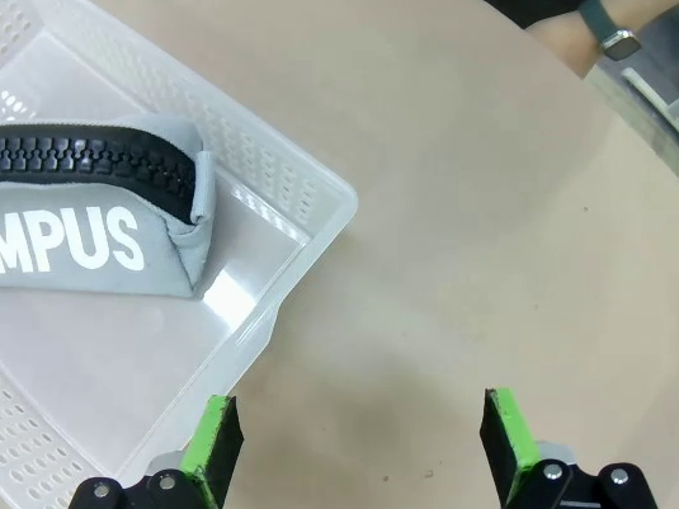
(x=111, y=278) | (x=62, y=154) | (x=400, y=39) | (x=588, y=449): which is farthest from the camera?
(x=400, y=39)

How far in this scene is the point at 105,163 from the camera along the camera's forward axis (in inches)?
6.46

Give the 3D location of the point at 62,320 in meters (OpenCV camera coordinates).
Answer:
(-0.162, 0.038, 0.233)

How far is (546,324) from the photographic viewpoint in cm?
26.8

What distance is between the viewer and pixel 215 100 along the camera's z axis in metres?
0.189

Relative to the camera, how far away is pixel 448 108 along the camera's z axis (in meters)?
0.287

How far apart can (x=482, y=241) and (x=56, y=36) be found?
0.329 m

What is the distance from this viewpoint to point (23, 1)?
0.228 m

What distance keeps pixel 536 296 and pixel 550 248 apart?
34 mm

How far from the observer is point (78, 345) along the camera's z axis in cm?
23.1

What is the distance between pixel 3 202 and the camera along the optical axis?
178 mm

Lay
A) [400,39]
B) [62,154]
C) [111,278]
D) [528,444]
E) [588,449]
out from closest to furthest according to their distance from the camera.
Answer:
[528,444] < [62,154] < [111,278] < [588,449] < [400,39]

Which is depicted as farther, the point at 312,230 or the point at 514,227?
the point at 514,227

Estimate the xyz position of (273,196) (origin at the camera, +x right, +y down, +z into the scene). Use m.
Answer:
(-0.035, -0.031, 0.242)

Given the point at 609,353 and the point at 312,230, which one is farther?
the point at 609,353

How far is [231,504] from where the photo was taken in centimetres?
22.8

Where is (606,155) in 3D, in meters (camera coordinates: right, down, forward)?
(0.200, -0.075, 0.298)

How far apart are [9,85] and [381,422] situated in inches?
13.45

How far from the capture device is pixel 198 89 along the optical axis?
0.625ft

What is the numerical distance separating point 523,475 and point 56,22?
0.347 metres

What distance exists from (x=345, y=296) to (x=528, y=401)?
0.132 metres

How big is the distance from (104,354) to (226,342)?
0.073m

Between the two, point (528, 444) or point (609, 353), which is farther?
point (609, 353)
